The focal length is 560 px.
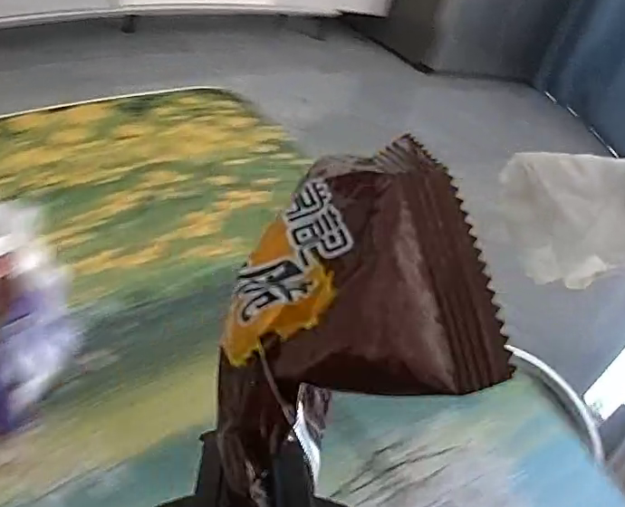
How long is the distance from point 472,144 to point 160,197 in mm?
1594

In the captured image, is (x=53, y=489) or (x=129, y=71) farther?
(x=129, y=71)

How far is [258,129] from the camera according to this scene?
0.46m

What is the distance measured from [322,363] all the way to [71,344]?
0.674 ft

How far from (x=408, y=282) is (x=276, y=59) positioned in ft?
6.27

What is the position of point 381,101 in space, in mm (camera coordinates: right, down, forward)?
(238, -511, 1821)

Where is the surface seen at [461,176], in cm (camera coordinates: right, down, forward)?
(43.6, -23.0, 158.3)

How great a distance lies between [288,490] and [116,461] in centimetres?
15.7

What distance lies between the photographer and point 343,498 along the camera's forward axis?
232 millimetres

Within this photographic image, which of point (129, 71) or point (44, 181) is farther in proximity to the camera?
point (129, 71)

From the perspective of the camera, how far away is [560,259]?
214 millimetres

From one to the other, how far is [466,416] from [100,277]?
0.22 m

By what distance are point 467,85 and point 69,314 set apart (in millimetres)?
2287

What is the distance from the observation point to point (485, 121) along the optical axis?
78.63 inches

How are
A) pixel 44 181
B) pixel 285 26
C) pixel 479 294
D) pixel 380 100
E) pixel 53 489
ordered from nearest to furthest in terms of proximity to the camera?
pixel 479 294 < pixel 53 489 < pixel 44 181 < pixel 380 100 < pixel 285 26

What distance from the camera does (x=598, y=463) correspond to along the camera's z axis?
28.7cm

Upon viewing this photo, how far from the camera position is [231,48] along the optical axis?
184.2 cm

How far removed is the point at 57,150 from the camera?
0.37m

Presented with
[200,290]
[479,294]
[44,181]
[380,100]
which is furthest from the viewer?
[380,100]

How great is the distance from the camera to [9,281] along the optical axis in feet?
0.76

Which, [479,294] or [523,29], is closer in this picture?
[479,294]

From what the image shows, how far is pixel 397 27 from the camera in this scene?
2231 millimetres

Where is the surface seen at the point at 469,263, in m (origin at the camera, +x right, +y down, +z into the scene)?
(0.025, 0.001, 0.086)
